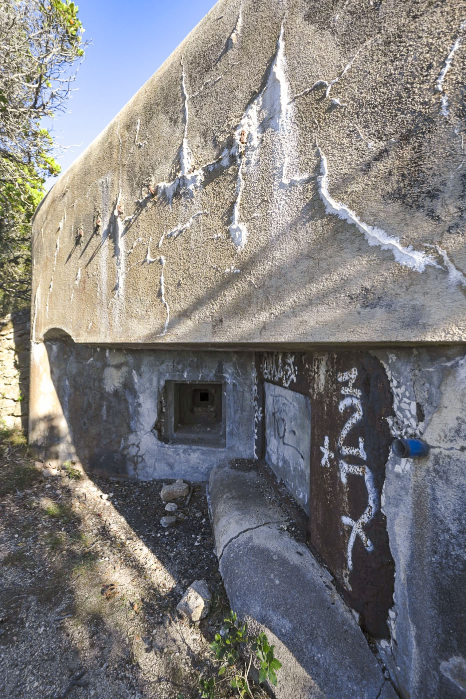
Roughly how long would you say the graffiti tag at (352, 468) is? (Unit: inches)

32.7in

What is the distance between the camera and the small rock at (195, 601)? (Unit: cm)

195.9cm

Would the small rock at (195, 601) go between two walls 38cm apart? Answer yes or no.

Yes

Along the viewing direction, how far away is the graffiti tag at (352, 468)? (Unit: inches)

60.6in

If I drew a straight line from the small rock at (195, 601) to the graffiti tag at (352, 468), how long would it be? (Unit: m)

1.183m

